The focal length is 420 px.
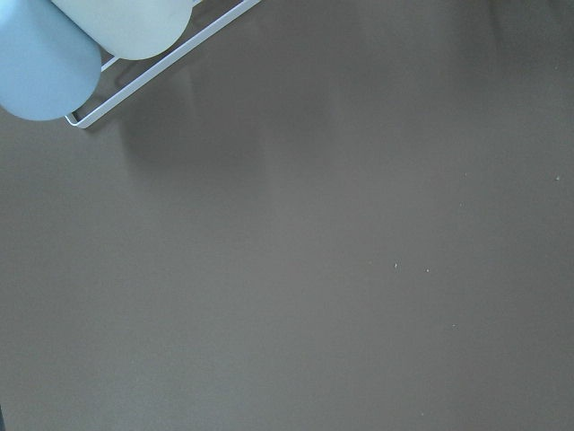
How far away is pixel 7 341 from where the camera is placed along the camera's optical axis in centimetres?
37.0

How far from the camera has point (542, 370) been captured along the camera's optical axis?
0.34 m

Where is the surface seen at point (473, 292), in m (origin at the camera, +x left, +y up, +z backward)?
(-0.154, -0.061, -0.345)

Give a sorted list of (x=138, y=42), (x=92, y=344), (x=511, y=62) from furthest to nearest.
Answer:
(x=92, y=344) > (x=511, y=62) > (x=138, y=42)

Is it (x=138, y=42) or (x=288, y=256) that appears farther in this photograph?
(x=288, y=256)

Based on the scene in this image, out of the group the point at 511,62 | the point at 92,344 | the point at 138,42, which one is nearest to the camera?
the point at 138,42

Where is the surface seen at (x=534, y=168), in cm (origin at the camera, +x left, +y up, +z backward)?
(-20.0, 4.0, -33.8)

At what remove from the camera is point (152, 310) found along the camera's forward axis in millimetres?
361

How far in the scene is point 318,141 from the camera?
1.139 feet

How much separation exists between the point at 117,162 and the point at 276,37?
17.1cm

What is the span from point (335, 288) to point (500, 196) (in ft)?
0.51

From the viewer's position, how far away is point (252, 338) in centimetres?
35.7

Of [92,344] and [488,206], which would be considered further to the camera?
[92,344]

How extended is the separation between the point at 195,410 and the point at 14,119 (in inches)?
11.69

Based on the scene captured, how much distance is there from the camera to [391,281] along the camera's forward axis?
1.144 feet

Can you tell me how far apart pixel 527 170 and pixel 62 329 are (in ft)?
1.37

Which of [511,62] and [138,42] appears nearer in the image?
[138,42]

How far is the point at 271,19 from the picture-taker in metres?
0.34

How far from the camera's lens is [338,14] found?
1.121 feet

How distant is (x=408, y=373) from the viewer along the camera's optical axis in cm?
35.1

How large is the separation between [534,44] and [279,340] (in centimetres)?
32.0

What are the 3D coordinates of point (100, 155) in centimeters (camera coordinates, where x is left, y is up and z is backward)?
(16.1, 5.3, -35.8)

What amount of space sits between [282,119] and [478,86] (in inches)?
6.33
